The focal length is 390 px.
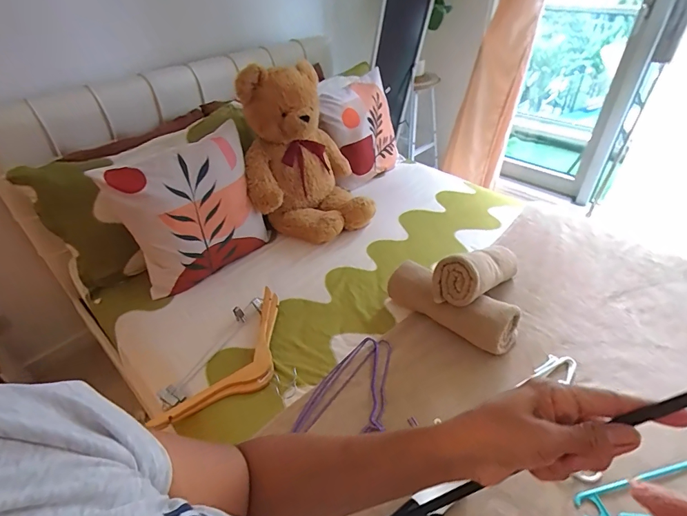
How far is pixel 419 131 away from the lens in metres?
2.262

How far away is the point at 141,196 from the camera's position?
101.3cm

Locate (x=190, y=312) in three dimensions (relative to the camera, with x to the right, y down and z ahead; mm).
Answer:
(-450, 159, 1131)

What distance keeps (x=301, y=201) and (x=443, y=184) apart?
0.578 m

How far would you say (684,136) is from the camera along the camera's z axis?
1679 mm

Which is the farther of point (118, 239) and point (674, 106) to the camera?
point (674, 106)

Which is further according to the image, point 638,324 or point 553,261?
point 553,261

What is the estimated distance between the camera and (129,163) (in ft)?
3.373

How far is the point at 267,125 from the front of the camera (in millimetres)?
1182

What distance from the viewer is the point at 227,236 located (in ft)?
3.745

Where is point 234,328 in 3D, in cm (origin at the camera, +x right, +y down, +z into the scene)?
(-28.8, 18.6, 102.2)

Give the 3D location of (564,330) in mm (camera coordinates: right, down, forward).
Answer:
(547, 180, 953)

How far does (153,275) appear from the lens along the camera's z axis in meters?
1.115

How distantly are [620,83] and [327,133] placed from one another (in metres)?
1.492

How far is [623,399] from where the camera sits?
258mm

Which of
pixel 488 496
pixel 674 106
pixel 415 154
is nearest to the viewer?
pixel 488 496

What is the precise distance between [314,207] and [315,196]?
58 mm

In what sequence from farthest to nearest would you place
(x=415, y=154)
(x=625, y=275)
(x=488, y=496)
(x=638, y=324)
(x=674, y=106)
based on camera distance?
(x=415, y=154) > (x=674, y=106) > (x=625, y=275) > (x=638, y=324) > (x=488, y=496)

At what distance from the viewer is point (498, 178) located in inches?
91.34

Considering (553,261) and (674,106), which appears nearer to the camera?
(553,261)

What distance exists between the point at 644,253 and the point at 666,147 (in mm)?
927

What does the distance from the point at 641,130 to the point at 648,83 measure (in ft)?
0.709

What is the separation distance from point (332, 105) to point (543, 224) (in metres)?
0.824
